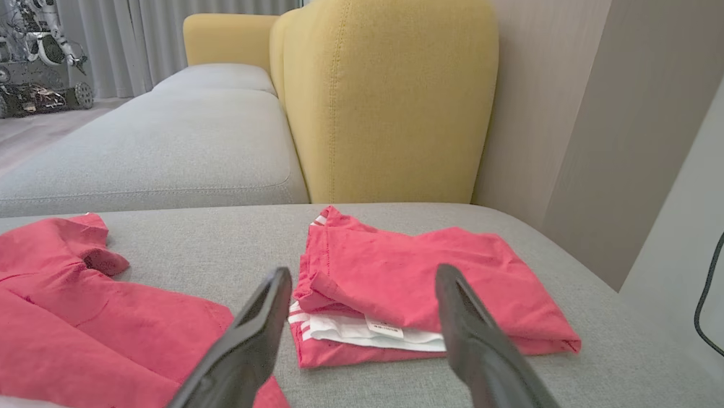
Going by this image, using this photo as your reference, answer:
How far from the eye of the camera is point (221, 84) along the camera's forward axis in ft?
5.527

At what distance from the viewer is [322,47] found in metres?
0.587

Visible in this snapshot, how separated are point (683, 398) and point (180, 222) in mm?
493

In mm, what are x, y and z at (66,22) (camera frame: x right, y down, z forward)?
(-2469, -1520, 3040)

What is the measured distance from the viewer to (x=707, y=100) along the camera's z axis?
0.552 m

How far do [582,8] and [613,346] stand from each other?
0.436 metres

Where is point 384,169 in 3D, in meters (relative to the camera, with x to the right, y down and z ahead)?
(0.039, -0.058, 0.632)

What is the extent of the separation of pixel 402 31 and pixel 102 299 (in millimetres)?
511

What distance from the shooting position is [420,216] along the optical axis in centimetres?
49.1

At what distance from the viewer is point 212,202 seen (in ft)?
2.078

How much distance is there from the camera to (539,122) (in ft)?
1.878

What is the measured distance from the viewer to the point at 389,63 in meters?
0.567

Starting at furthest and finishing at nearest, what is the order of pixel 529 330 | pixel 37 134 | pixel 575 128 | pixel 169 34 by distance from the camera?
pixel 169 34 → pixel 37 134 → pixel 575 128 → pixel 529 330

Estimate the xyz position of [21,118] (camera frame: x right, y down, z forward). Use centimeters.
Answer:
(-243.3, -61.9, 252.1)

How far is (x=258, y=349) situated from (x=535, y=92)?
619 mm

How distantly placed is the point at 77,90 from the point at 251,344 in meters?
3.602

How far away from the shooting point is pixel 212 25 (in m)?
2.633

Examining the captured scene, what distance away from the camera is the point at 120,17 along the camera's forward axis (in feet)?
10.303

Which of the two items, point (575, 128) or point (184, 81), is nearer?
point (575, 128)

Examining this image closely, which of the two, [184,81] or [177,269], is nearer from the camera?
[177,269]

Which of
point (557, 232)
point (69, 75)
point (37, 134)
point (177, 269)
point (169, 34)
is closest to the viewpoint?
point (177, 269)

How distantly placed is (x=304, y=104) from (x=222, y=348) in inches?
28.59
